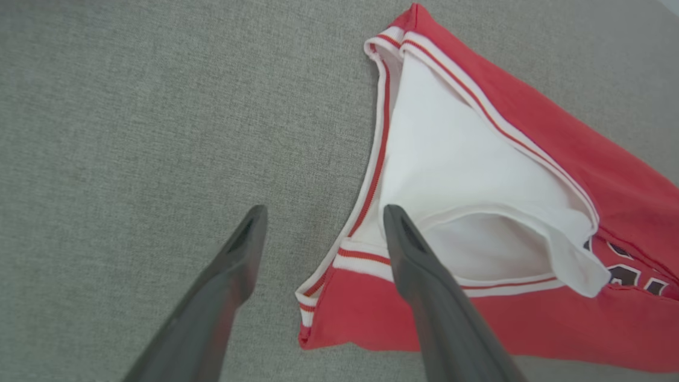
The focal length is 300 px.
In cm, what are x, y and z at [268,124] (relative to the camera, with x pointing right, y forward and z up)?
(-3.6, 14.8, 3.4)

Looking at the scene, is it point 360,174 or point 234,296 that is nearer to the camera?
point 234,296

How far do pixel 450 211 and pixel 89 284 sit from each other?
16.7cm

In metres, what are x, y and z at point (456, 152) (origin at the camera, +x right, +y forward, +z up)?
(0.060, 0.157, 0.020)

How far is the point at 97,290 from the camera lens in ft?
0.404

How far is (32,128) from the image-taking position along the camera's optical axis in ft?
0.379

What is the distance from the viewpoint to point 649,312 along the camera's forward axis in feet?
0.689

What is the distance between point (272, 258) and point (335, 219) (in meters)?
0.037

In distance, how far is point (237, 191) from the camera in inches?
5.59

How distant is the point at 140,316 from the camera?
0.128m

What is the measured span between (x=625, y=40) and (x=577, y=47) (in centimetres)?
7.1

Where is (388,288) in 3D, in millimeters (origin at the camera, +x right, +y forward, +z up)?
(24, 150, -48)

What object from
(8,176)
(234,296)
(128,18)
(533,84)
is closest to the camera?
(234,296)

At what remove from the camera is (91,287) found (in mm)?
123

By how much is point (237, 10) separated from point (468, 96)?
5.13 inches

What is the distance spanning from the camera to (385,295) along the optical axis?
0.151m

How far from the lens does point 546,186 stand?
0.168 metres

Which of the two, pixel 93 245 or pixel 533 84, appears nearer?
pixel 93 245

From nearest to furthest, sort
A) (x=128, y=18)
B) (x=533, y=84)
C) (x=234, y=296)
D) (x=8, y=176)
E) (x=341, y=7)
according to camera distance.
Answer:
(x=234, y=296) → (x=8, y=176) → (x=128, y=18) → (x=341, y=7) → (x=533, y=84)

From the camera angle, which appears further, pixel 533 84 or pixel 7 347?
pixel 533 84

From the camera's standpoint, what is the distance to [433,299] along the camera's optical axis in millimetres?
70

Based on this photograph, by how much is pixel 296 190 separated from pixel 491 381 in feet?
0.372

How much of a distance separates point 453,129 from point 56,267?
196 mm
